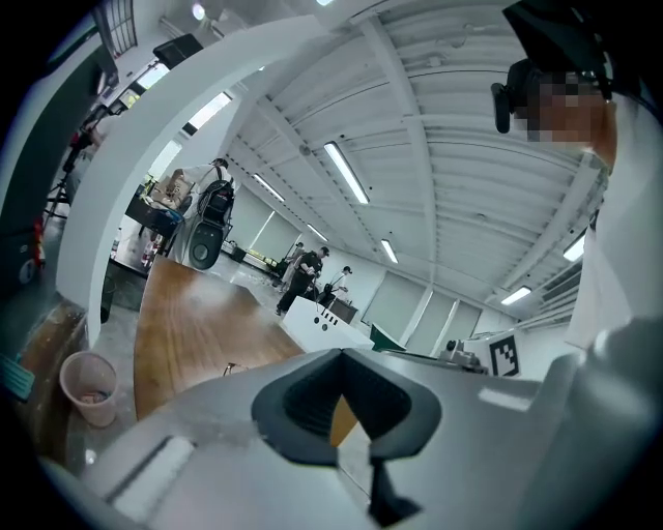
Estimate depth: the spot at pixel x=404, y=263. (Unit: feet)
about 14.3 feet
What's the range from the camera to the spot at pixel x=332, y=236 (feet)?
about 16.4 feet
Of the spot at pixel x=350, y=257 and the spot at pixel x=457, y=308, which is a longer way from the camera?
the spot at pixel x=350, y=257
how far the spot at pixel x=315, y=221 from the spot at pixel x=236, y=239
(Unit: feet)
about 9.0 feet
Let me know the depth of the spot at pixel x=315, y=221. (Unit: feet)
about 16.1 feet
Please give distance of the spot at pixel x=350, y=257 from the spot at pixel x=457, y=308. (Unit: feet)
about 11.9 feet
Distance from the spot at pixel x=404, y=263 to the spot at pixel x=332, y=236 (feet)?
about 7.9 feet
